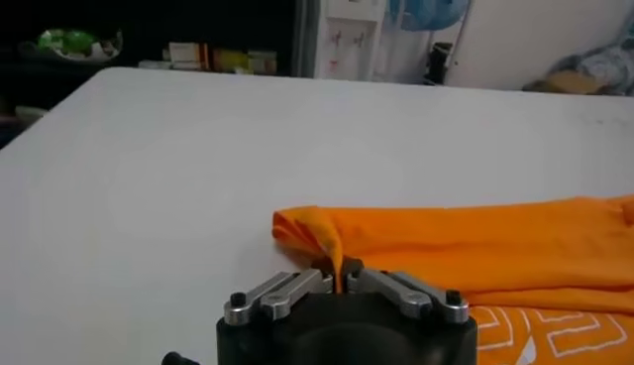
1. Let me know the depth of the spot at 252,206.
29.3 cm
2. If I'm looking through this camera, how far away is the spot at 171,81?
51.9 cm
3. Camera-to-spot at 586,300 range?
25.6 cm
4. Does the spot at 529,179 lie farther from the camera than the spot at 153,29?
no
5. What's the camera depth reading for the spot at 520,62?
211.5 cm
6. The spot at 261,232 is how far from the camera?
26.8 cm
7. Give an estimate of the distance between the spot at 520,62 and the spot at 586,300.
233.9 cm
